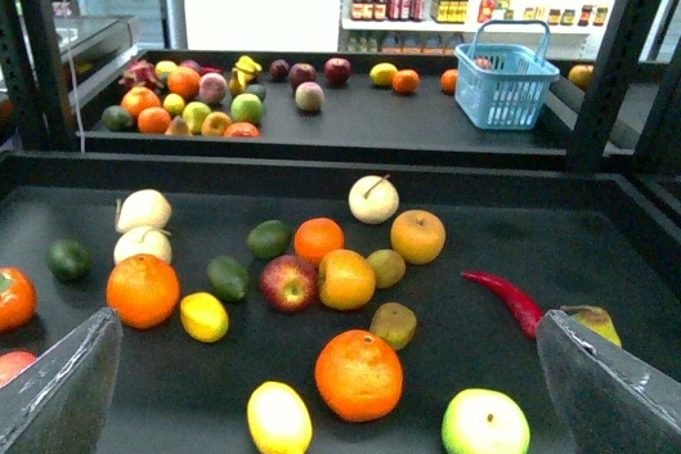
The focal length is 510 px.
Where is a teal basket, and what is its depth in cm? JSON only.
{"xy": [502, 98], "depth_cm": 138.9}
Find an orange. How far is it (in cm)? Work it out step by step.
Pixel: (358, 372)
Edges: (327, 344), (392, 409)
Size in the image = sqrt((392 - 327)^2 + (409 - 344)^2) = 92 px
Physical size: about 10.0 cm
Distance from the camera = focal length * physical size / size in the image = 510 * 10.0 / 92 = 55.4 cm
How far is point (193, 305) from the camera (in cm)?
68.0
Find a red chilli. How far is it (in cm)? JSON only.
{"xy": [519, 301], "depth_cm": 72.5}
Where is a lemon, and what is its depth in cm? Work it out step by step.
Pixel: (278, 419)
Edges: (247, 423), (310, 423)
Size in the image = 310 - 247 = 63 px
Physical size: about 6.7 cm
Distance from the camera = focal length * physical size / size in the image = 510 * 6.7 / 63 = 54.2 cm
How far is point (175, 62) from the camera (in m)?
1.961
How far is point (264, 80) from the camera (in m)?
1.798
